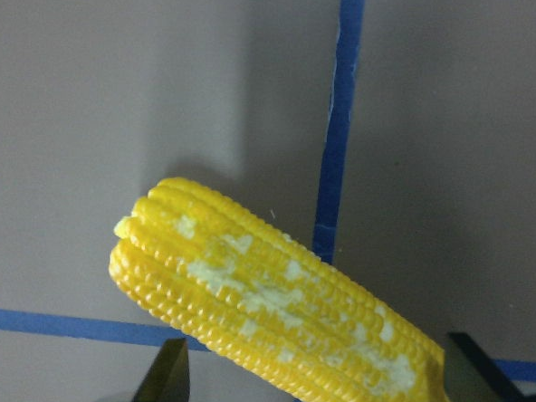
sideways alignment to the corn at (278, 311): left: 0.5 in
